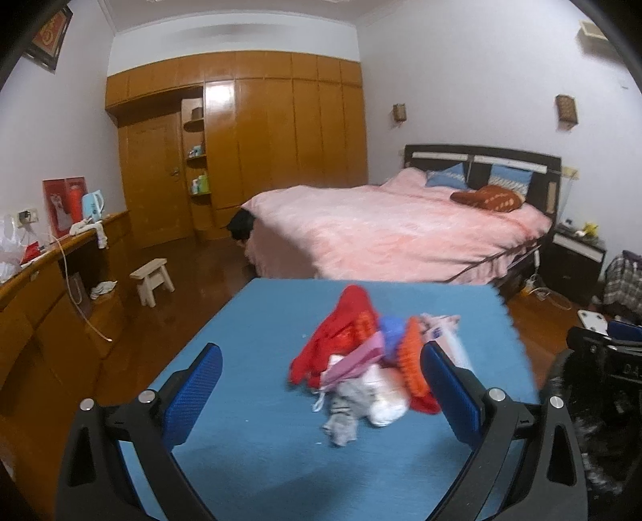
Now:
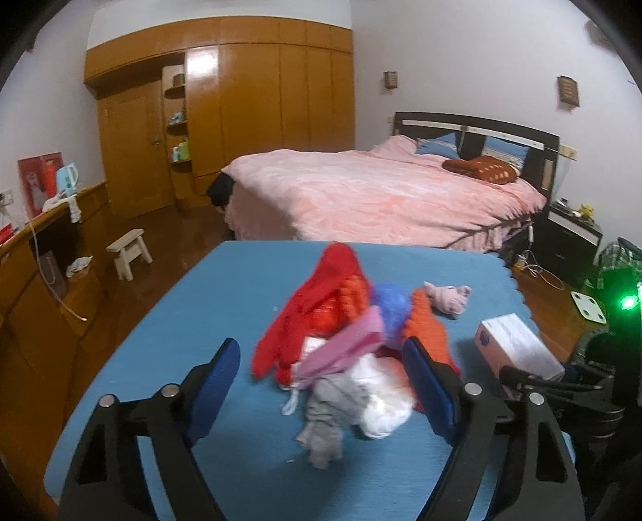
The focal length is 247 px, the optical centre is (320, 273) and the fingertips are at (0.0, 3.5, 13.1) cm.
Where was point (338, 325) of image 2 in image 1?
[353, 345]
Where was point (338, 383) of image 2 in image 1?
[353, 383]
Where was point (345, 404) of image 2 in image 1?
[359, 399]
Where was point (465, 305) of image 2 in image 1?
[455, 330]
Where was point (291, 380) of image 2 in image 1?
[320, 384]
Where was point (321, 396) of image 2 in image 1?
[342, 393]
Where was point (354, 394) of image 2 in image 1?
[365, 392]
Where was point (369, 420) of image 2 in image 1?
[375, 412]
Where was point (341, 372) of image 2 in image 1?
[356, 377]
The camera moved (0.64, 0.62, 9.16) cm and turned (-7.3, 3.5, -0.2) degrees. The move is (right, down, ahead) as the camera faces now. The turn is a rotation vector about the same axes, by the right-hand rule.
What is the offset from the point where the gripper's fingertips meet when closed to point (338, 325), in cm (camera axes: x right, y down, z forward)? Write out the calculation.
Same point in image 1: (353, 345)
Lens distortion: too large to triangulate
Depth ≈ 21.3 cm
Right of the camera = (x - centre x) × depth / focal length = (338 - 320) × 21.3 / 247 = 1.6 cm
Down from the camera = (y - centre y) × depth / focal length = (325 - 273) × 21.3 / 247 = 4.5 cm
Offset = (right, down, depth) - fingertips = (1.6, 4.5, 21.3) - (0.0, 3.5, 13.1) = (1.6, 1.0, 8.2) cm
Would closing now pinch that exact spot? no
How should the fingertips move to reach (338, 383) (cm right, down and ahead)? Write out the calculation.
Same point in image 1: (353, 383)
Lens distortion: too large to triangulate
Depth ≈ 16.9 cm
Right of the camera ≈ 1.3 cm
Down from the camera ≈ 8.1 cm
Offset = (right, down, depth) - fingertips = (1.3, 8.1, 16.9) - (0.0, 3.5, 13.1) = (1.3, 4.6, 3.8) cm
Would closing now pinch that exact spot? no
